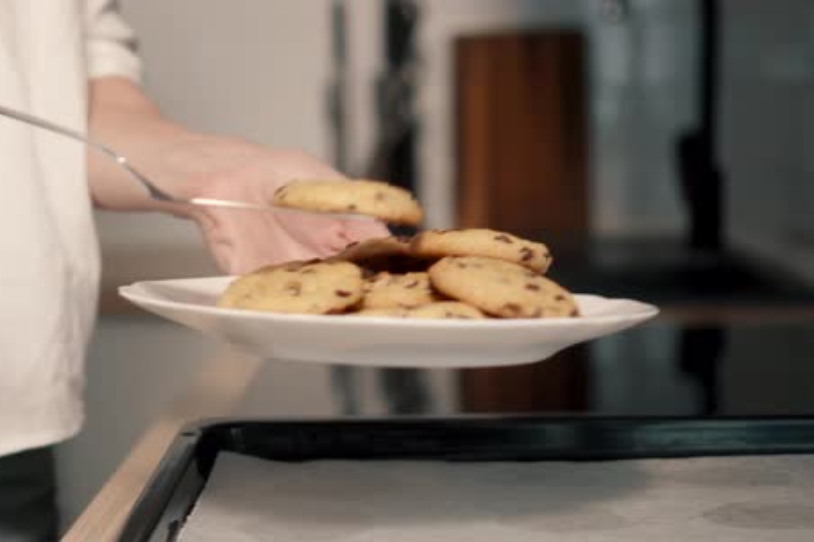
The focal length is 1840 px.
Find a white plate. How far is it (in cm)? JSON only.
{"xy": [381, 331], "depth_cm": 82.1}
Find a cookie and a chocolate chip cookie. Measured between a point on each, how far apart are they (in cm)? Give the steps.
Cookie: at (501, 288), depth ~ 87.3 cm
Chocolate chip cookie: at (353, 199), depth ~ 95.7 cm
Gap across the image ~ 8.2 cm
Depth gap = 95.7 - 87.3 = 8.4 cm
Total distance = sqrt(gap across the image**2 + depth gap**2) = sqrt(8.2**2 + 8.4**2) = 11.7 cm
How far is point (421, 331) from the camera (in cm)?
81.4
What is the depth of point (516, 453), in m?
0.92
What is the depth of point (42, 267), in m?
1.27
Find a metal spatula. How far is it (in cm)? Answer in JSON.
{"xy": [76, 136], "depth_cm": 94.9}
